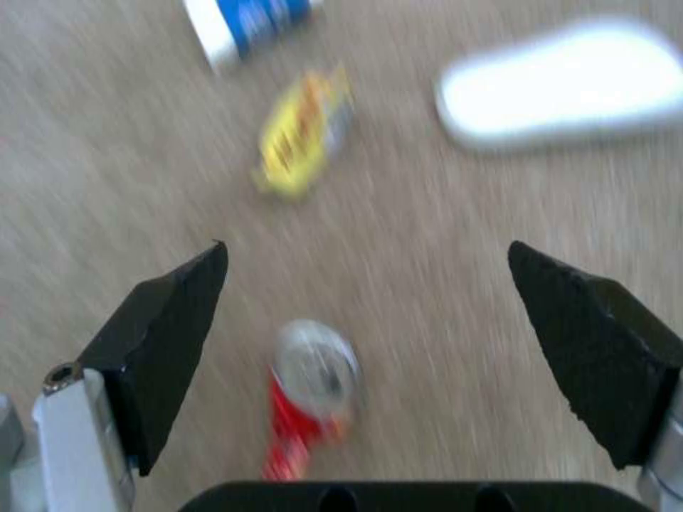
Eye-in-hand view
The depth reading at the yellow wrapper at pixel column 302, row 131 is 322mm.
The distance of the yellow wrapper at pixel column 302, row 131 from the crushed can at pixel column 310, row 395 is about 178mm.
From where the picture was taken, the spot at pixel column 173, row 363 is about 90mm away.
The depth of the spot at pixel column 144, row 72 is 351mm.
